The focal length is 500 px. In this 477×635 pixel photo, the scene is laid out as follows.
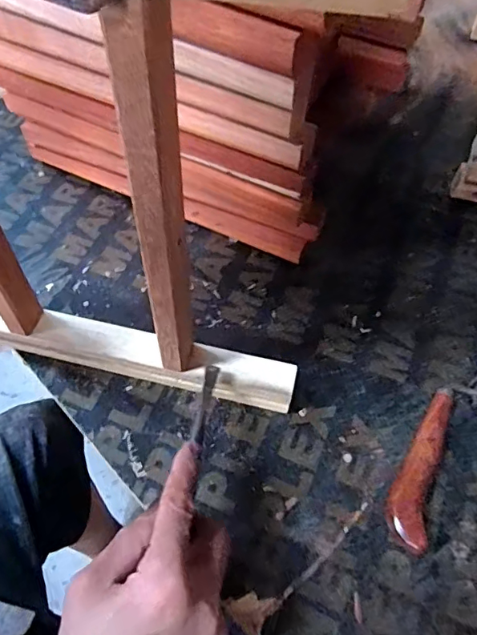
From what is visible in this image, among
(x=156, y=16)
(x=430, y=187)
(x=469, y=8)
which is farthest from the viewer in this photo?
(x=469, y=8)

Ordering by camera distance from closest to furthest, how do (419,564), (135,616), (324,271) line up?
1. (135,616)
2. (419,564)
3. (324,271)

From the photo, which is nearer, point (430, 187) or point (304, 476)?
point (304, 476)

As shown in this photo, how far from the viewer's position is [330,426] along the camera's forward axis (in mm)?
414

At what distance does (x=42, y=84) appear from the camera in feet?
1.452

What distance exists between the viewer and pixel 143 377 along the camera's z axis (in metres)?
0.422

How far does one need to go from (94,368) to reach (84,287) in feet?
0.289

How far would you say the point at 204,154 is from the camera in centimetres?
41.8

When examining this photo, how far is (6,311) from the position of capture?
396mm

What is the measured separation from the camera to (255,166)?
40.5 centimetres

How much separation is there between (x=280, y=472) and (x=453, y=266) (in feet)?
0.865

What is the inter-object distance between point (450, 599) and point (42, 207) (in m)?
0.494

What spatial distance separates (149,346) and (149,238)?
0.519ft

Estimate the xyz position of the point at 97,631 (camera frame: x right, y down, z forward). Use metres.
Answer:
(-0.071, 0.155, 0.249)

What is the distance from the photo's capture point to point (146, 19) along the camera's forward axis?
0.173 meters

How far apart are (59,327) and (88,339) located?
0.030 metres

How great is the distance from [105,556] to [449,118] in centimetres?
58.5

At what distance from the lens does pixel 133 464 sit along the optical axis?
0.393 meters

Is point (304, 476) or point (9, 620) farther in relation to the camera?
point (9, 620)

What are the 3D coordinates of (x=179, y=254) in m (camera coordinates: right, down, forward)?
(-0.037, -0.039, 0.298)

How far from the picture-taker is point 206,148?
409mm

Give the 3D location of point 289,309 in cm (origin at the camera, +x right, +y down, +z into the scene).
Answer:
(4.4, -0.9, 46.8)

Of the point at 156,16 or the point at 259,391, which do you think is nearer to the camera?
the point at 156,16
